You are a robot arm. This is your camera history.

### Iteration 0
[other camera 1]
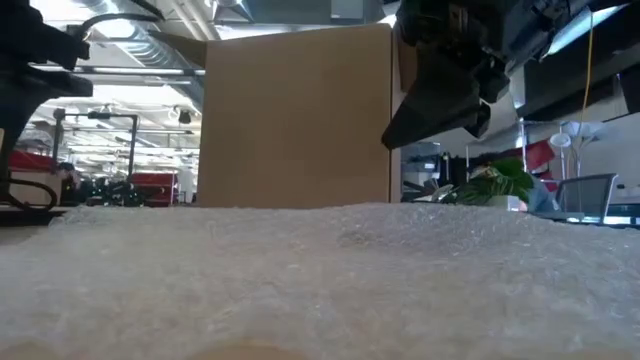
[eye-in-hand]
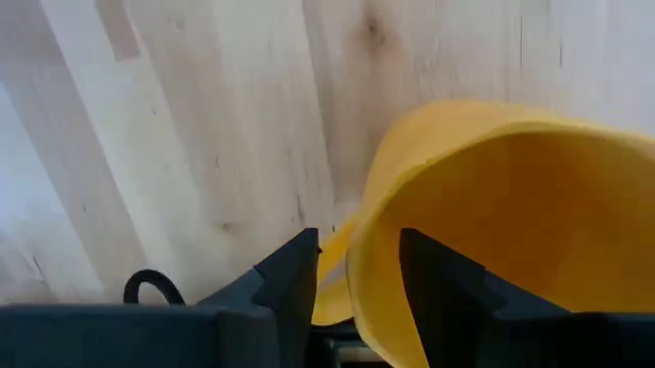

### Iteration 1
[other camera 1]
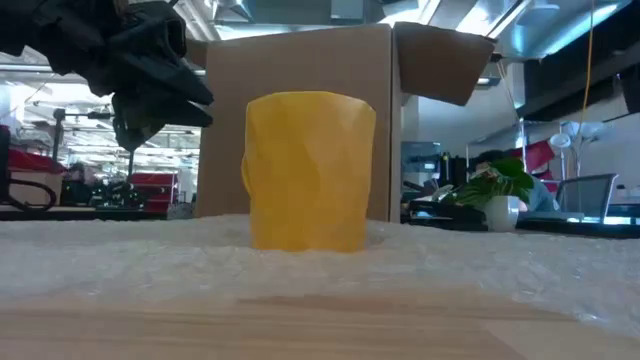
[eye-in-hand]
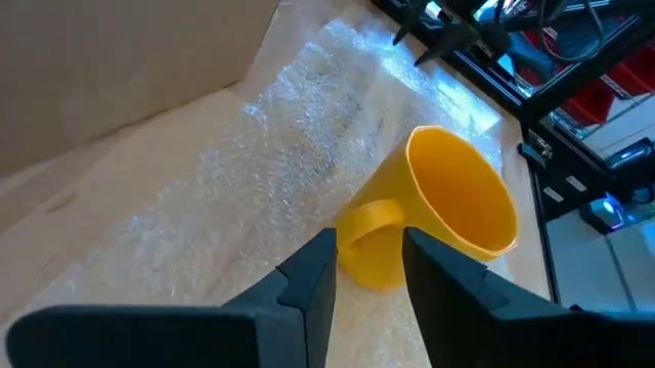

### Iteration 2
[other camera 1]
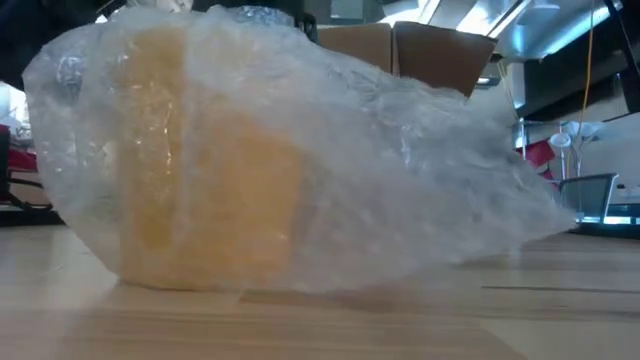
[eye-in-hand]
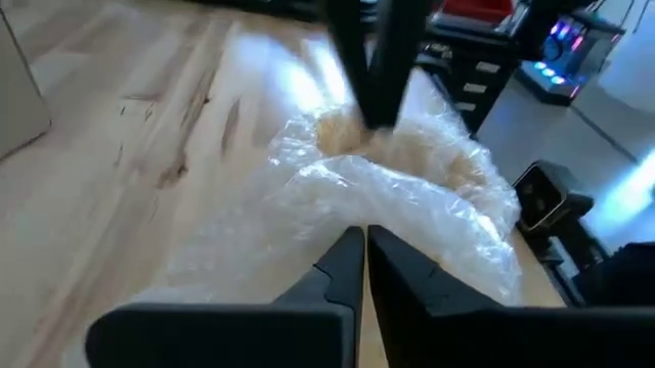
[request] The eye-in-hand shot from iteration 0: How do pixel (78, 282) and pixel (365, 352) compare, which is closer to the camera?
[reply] pixel (365, 352)
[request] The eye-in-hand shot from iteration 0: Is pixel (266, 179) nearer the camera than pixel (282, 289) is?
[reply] no
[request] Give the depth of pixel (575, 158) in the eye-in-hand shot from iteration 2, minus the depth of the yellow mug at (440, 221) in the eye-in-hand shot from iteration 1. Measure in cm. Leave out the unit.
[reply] 149
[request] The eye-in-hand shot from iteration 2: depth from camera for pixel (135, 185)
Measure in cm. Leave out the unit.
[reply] 23
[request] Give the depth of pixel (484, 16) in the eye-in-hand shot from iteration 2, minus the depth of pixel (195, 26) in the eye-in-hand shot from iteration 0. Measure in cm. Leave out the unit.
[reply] 207
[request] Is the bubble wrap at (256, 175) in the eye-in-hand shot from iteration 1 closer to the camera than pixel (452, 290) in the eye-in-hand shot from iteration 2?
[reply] no
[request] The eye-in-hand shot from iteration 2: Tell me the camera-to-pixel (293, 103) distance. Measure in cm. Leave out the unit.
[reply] 34
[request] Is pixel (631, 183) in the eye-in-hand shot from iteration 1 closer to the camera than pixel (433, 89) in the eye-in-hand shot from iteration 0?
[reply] no
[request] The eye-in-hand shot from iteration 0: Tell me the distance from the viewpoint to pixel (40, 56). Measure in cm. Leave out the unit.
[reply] 18
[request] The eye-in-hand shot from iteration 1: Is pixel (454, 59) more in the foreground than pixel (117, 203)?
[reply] no
